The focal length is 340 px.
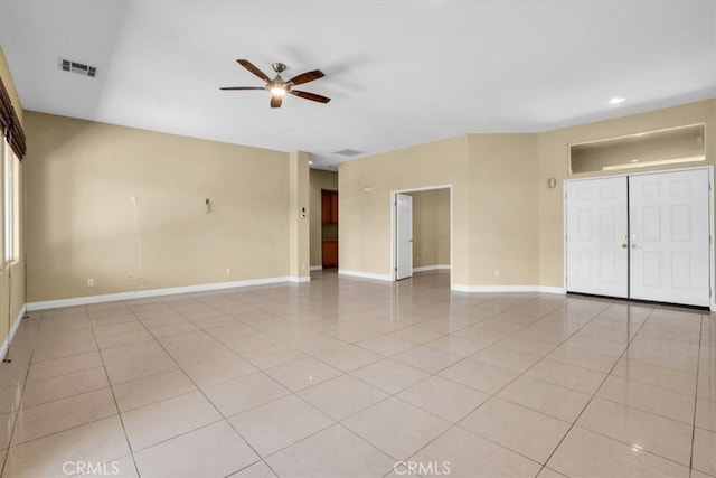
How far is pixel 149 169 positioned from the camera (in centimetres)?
596

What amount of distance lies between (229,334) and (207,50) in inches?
120

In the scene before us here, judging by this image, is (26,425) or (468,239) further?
(468,239)

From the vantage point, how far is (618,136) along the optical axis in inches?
213

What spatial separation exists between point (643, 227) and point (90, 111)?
863 cm

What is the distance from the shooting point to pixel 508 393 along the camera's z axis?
8.04 ft

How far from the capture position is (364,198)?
8320mm

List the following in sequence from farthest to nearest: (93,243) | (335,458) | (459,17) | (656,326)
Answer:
(93,243)
(656,326)
(459,17)
(335,458)

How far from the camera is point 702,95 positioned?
4551 millimetres

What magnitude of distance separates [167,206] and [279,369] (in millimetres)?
4638

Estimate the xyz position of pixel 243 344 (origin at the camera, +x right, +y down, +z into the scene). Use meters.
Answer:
(-1.21, 1.11, 3.54)

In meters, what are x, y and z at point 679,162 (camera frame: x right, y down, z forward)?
(4.75, -1.12, 4.96)

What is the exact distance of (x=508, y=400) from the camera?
2355 mm

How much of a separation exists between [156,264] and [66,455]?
4757mm

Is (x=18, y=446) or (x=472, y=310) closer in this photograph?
(x=18, y=446)

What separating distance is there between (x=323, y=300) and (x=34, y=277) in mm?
4308

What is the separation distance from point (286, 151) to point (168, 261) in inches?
135

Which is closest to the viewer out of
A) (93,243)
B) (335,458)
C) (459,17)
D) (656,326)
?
(335,458)

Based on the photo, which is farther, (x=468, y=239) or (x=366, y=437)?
(x=468, y=239)

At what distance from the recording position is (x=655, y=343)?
3.51 metres

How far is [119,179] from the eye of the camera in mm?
5668

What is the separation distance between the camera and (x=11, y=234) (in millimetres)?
4082

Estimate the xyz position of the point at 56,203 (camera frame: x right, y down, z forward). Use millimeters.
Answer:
(-4586, -545, 5109)
